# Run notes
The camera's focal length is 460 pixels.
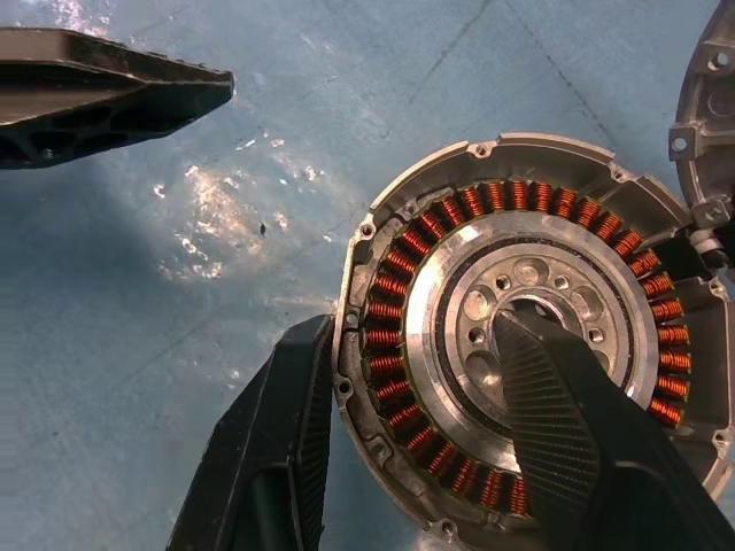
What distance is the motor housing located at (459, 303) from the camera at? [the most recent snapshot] 10.8 cm.
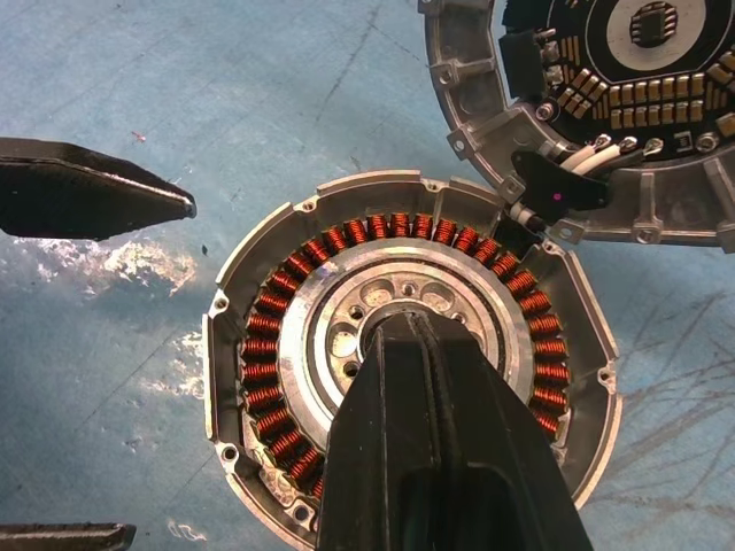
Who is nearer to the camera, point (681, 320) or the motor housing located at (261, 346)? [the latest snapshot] The motor housing located at (261, 346).
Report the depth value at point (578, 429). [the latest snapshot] 10.5 cm.
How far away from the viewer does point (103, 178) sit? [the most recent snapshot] 11.0 cm.
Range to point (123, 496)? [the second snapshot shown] 12.6 cm.
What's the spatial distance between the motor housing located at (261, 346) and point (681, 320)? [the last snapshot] 13.3 cm.
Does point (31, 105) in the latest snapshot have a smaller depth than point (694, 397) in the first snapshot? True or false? False.
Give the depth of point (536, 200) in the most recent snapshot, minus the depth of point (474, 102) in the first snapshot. -4.3 cm.
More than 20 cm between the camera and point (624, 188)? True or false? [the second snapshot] False.
